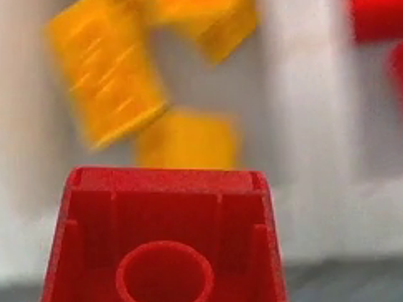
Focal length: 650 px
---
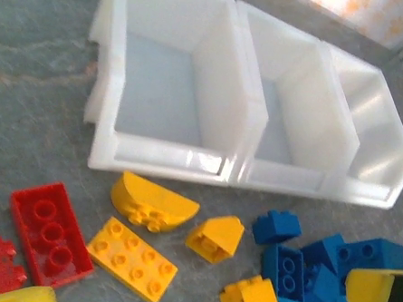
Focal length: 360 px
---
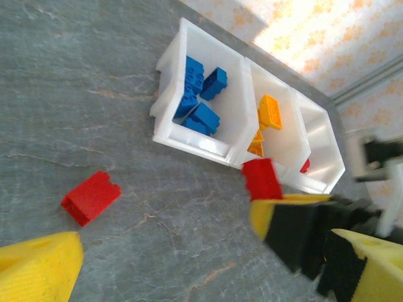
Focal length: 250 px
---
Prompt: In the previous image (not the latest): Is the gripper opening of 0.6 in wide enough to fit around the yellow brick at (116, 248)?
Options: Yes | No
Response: No

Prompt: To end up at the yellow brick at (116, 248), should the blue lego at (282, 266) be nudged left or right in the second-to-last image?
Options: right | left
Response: left

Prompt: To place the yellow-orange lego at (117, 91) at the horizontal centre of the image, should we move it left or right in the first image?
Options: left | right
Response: right

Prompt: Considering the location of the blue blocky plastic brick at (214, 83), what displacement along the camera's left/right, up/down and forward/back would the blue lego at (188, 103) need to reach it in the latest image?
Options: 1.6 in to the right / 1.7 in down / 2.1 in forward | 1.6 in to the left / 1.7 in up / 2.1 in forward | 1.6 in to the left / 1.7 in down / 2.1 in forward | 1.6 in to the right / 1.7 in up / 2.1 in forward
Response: 1.6 in to the right / 1.7 in up / 2.1 in forward

